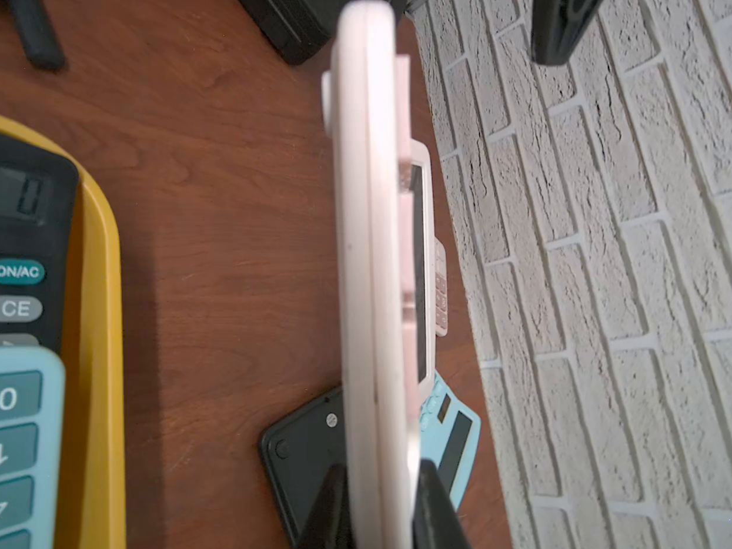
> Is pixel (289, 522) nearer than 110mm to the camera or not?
No
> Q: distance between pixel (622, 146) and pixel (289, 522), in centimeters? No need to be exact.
Roughly 54cm.
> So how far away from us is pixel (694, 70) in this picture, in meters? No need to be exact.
Its depth is about 0.44m.
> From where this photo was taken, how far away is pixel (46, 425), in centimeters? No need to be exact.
About 16cm.
